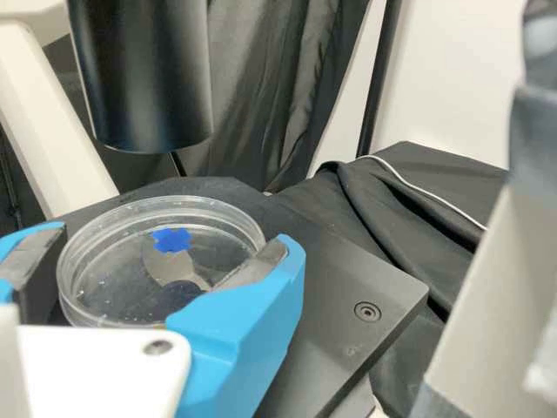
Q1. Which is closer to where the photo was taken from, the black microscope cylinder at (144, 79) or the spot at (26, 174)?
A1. The black microscope cylinder at (144, 79).

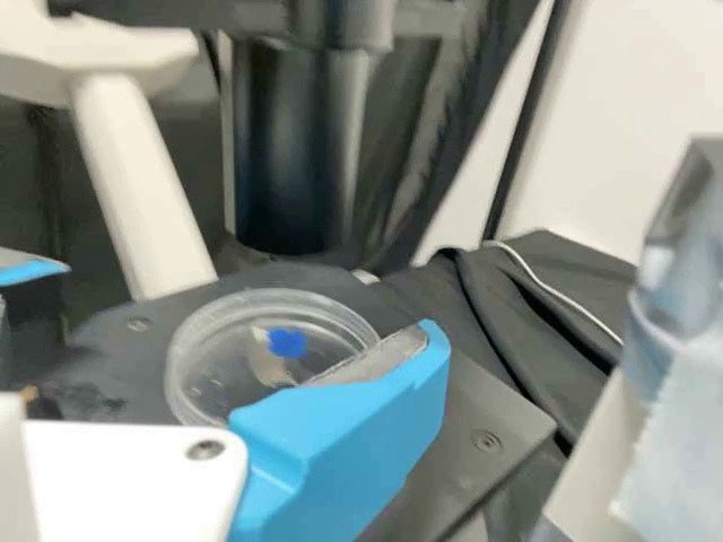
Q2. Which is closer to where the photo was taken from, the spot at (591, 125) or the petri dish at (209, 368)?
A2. The petri dish at (209, 368).

